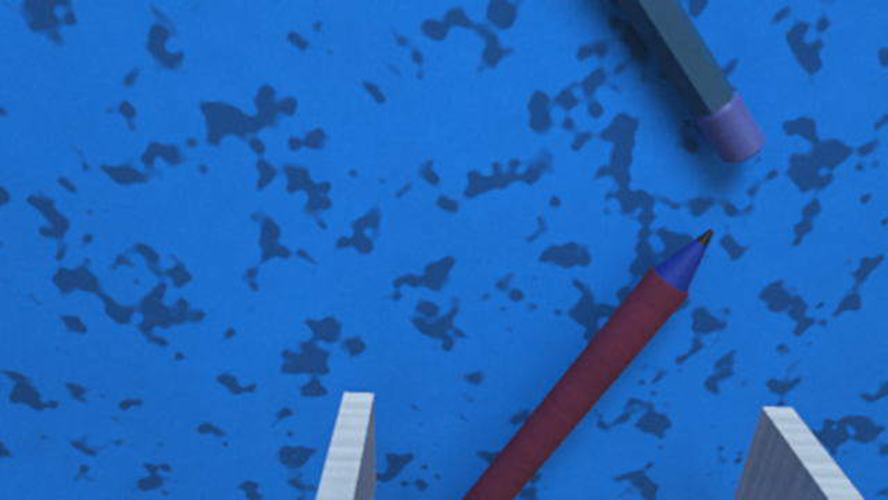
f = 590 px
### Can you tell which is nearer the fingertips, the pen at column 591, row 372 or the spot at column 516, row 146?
Pretty sure it's the pen at column 591, row 372.

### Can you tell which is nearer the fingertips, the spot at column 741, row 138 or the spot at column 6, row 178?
Pretty sure it's the spot at column 741, row 138.

